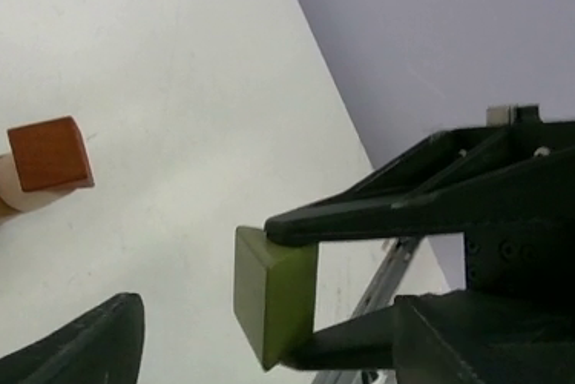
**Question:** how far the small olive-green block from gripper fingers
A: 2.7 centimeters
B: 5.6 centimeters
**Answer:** A

